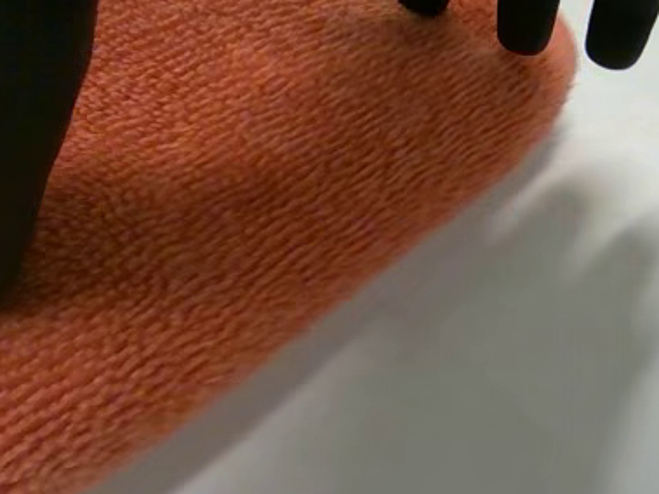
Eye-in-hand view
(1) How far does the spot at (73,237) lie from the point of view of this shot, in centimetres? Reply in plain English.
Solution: The camera sees the spot at (73,237) at a depth of 16.2 cm.
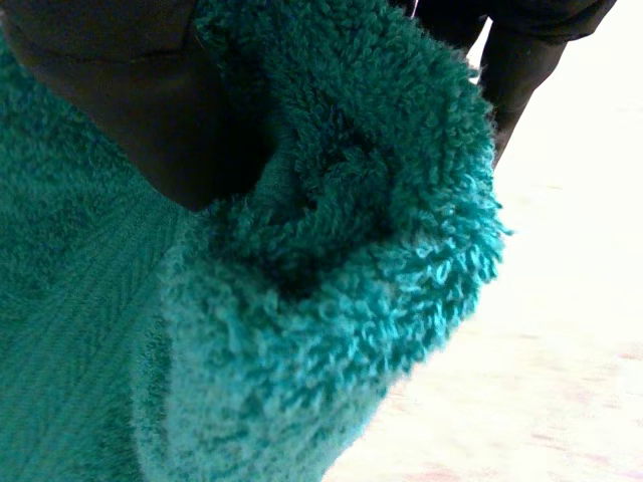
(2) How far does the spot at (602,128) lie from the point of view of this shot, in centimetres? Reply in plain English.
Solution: The camera sees the spot at (602,128) at a depth of 58.2 cm.
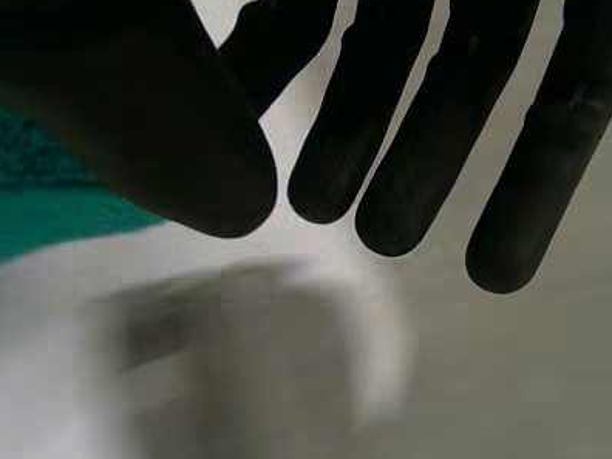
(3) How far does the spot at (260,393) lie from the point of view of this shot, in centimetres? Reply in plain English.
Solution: The camera sees the spot at (260,393) at a depth of 31.8 cm.
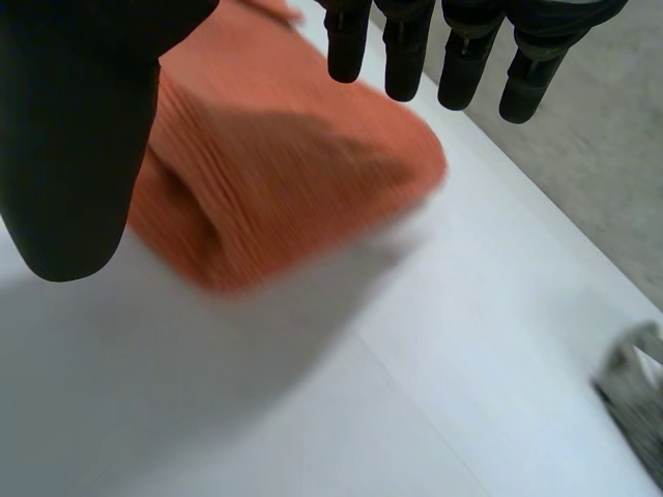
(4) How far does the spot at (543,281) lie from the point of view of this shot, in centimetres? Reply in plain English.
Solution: The camera sees the spot at (543,281) at a depth of 33.9 cm.
